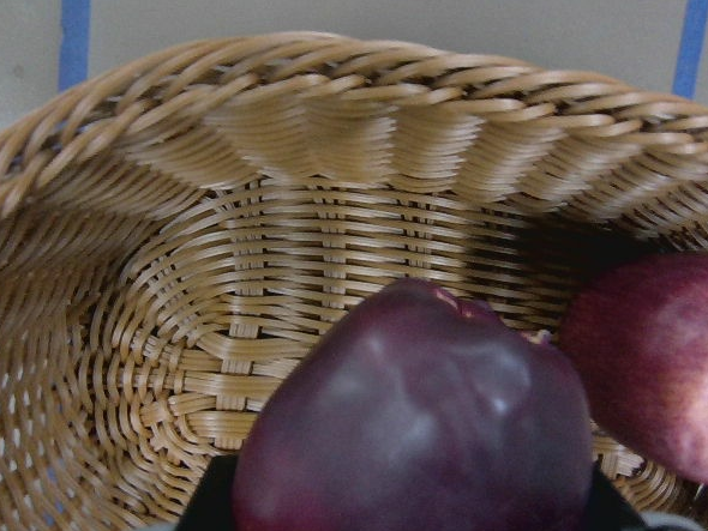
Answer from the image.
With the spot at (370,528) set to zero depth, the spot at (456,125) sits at 4.4 cm.
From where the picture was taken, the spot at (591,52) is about 22.0 cm away.
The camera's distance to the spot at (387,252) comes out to 21.0 cm.
